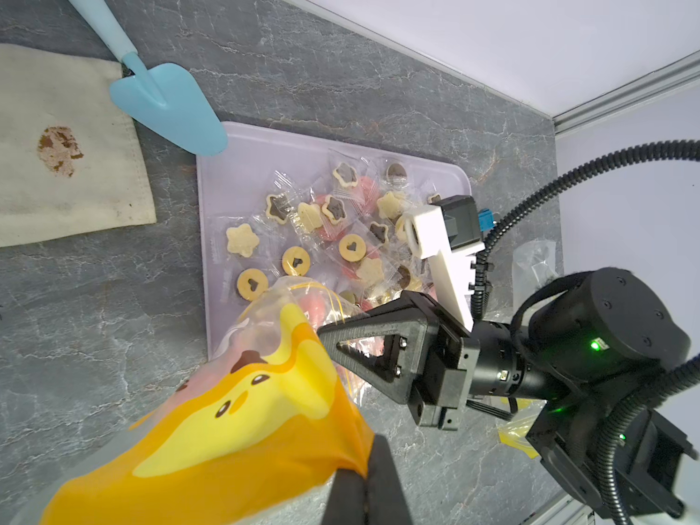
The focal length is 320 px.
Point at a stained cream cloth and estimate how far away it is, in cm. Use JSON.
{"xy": [25, 166], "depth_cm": 23.2}
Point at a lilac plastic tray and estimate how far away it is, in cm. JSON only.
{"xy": [234, 174], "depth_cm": 30.6}
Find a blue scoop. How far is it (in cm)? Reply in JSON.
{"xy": [159, 96], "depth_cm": 27.8}
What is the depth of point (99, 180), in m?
0.253
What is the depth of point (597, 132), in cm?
64.3
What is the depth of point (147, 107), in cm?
26.9
